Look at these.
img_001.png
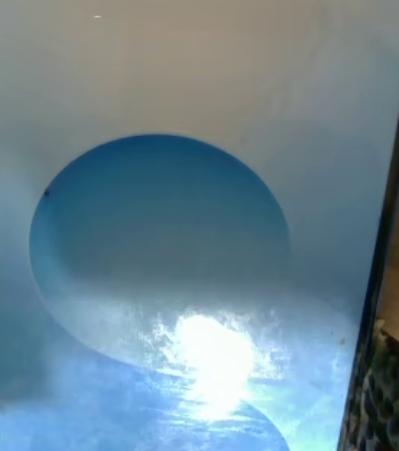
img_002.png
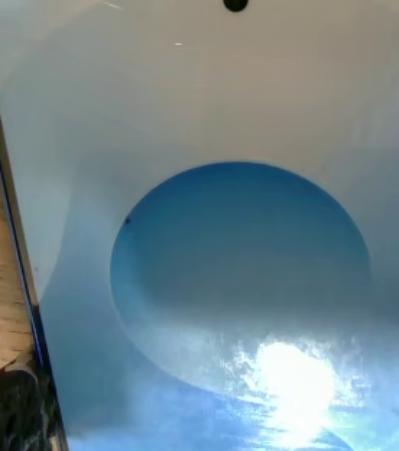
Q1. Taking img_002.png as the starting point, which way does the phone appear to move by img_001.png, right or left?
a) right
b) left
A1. b)

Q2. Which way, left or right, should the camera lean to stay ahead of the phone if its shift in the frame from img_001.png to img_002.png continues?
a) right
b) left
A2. a)

